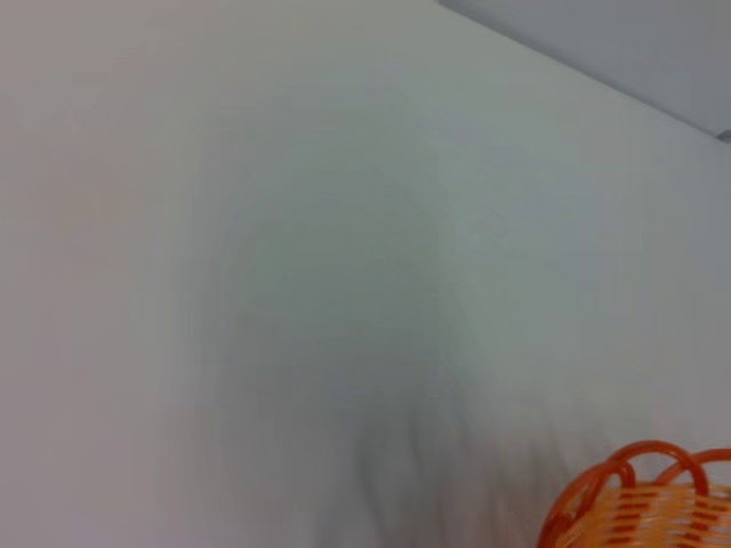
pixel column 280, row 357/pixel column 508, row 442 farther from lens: Pixel column 508, row 442
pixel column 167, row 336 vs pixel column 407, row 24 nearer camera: Pixel column 167, row 336
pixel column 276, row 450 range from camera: 18.6 centimetres
